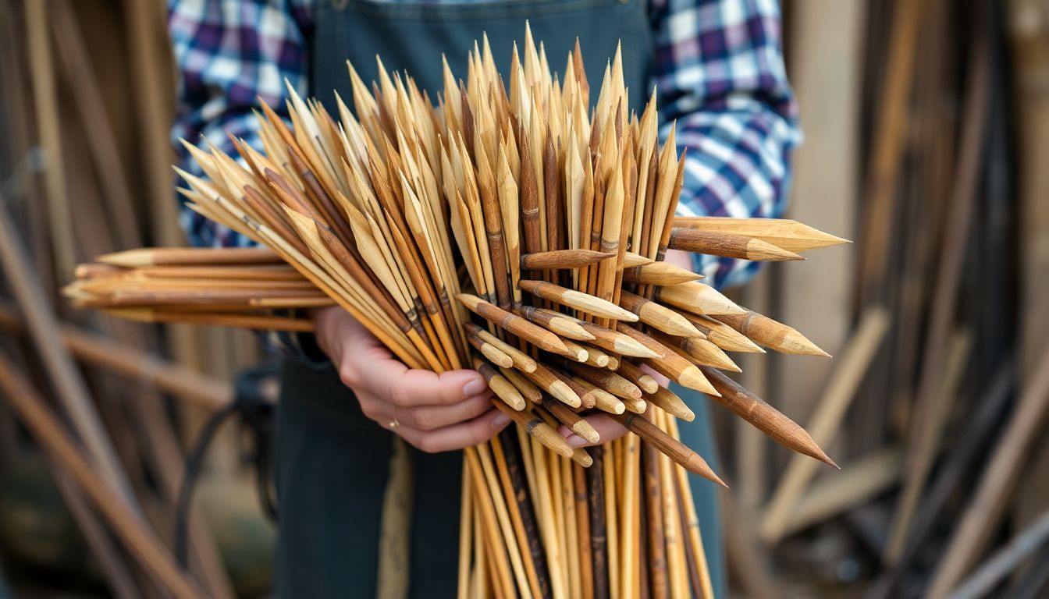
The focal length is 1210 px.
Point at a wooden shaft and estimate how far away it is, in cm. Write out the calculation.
Position in the image: (764, 231)
Edges: (676, 218), (848, 242)
Size in the image = sqrt((848 - 676)^2 + (242 - 218)^2) = 174 px
Real size ≈ 11.7 cm
Depth = focal length * real size / size in the image = 1210 * 11.7 / 174 = 81.4 cm
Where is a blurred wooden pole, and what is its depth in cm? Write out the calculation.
Position in the image: (927, 444)
Edges: (887, 561), (967, 331)
Size in the image = sqrt((967 - 887)^2 + (561 - 331)^2) = 244 px
Real size ≈ 36.2 cm
Depth = focal length * real size / size in the image = 1210 * 36.2 / 244 = 179.5 cm
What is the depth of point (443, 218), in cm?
85.5
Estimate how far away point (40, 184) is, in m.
1.759
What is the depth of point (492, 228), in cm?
82.5
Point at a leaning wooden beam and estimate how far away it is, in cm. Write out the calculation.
Position in the image: (847, 489)
Edges: (784, 528), (902, 455)
Size in the image = sqrt((902 - 784)^2 + (528 - 455)^2) = 139 px
Real size ≈ 21.6 cm
Depth = focal length * real size / size in the image = 1210 * 21.6 / 139 = 188.0 cm
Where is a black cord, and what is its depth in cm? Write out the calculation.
Position in the image: (257, 456)
Edges: (179, 561), (272, 366)
Size in the image = sqrt((272 - 179)^2 + (561 - 366)^2) = 216 px
Real size ≈ 22.9 cm
Depth = focal length * real size / size in the image = 1210 * 22.9 / 216 = 128.3 cm
